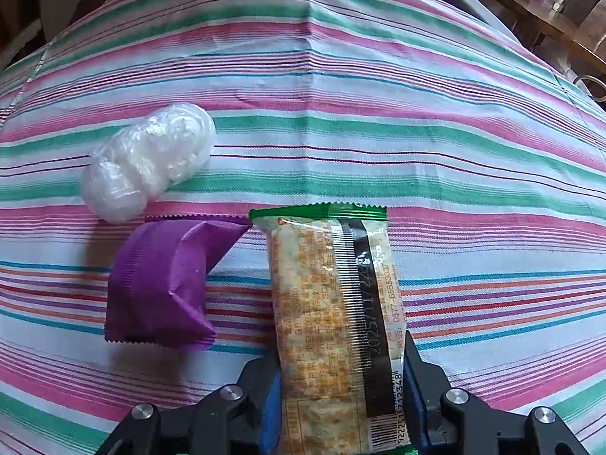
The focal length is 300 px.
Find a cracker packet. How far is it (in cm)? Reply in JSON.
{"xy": [330, 297], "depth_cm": 10.4}
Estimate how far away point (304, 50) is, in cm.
19.8
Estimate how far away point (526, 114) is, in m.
0.222
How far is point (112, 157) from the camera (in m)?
0.100
